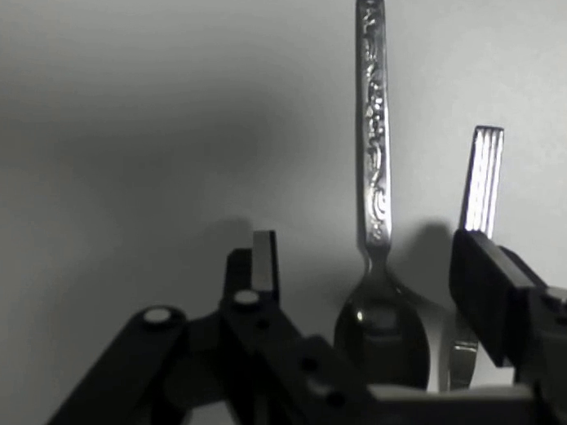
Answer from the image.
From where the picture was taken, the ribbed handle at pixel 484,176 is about 0.175 m away.
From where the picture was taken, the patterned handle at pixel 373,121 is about 0.174 m away.
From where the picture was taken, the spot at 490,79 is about 0.172 m away.
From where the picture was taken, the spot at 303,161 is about 0.176 m away.
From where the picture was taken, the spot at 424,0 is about 0.169 m away.
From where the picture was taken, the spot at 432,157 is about 0.175 m away.
